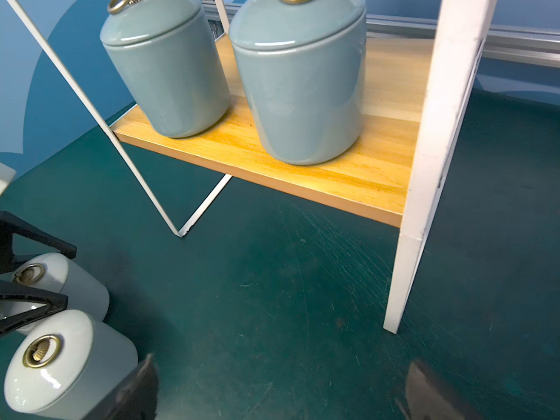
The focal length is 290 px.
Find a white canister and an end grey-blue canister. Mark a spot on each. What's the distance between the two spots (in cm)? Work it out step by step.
White canister: at (72, 358), depth: about 23.6 cm
End grey-blue canister: at (155, 34), depth: about 19.1 cm
Difference in the image plane: about 23.9 cm
Depth difference = 23.6 - 19.1 = 4.5 cm
Distance = sqrt(difference in the image plane^2 + depth difference^2) = sqrt(23.9^2 + 4.5^2) = 24.3 cm
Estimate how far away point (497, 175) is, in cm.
37.0
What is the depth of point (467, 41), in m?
0.088
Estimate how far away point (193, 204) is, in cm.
44.3
